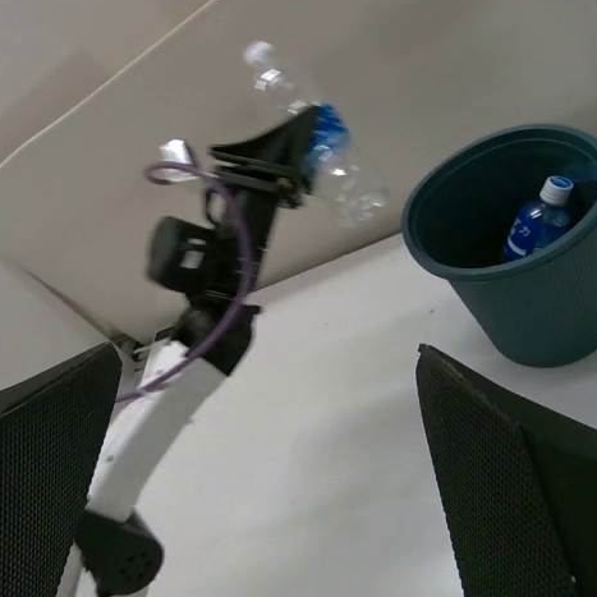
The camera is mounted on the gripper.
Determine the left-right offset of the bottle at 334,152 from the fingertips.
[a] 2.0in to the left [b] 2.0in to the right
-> [b] 2.0in to the right
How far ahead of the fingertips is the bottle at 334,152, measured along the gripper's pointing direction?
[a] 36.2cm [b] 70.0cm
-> [a] 36.2cm
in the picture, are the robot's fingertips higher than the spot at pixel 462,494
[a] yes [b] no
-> [a] yes
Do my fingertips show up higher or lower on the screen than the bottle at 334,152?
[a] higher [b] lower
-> [b] lower
